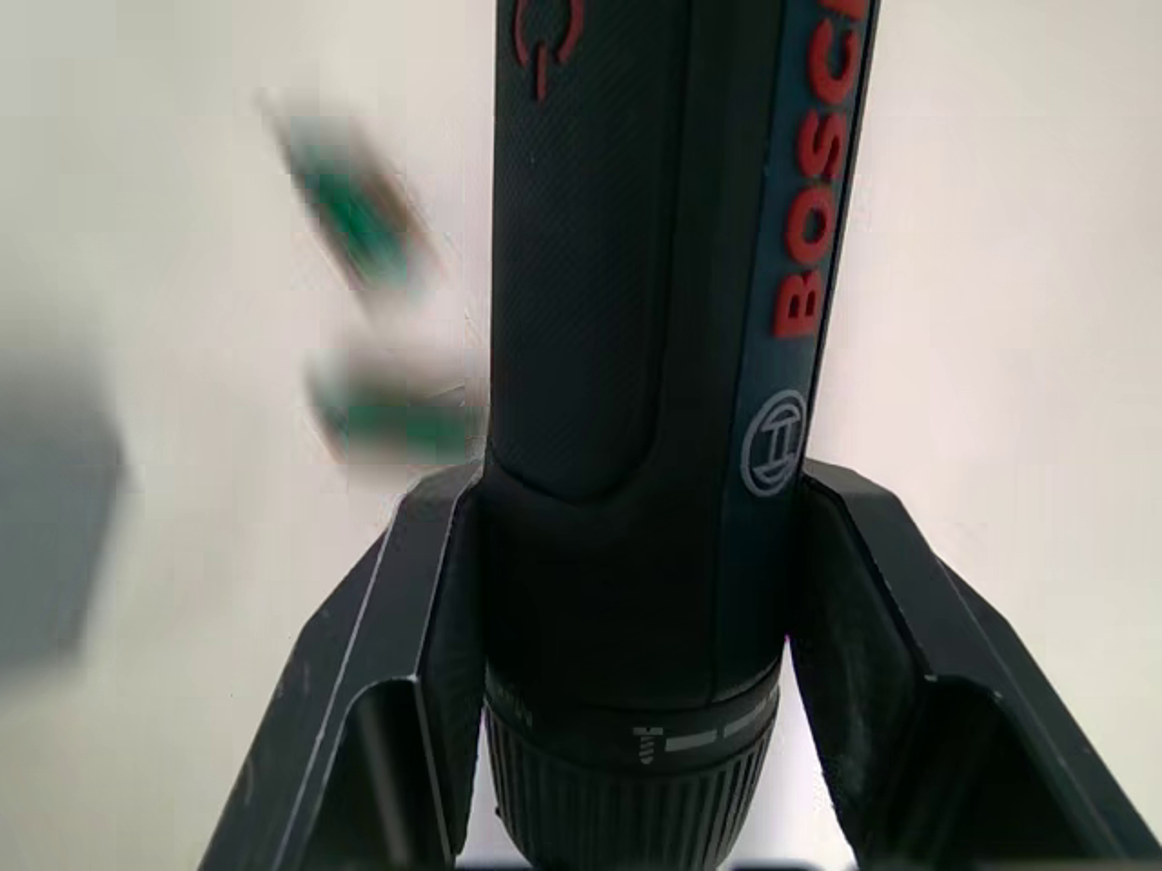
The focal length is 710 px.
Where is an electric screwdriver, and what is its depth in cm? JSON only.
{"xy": [676, 135], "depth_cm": 5.8}
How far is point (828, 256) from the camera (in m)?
0.069
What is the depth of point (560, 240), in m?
0.066
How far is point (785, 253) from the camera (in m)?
0.063
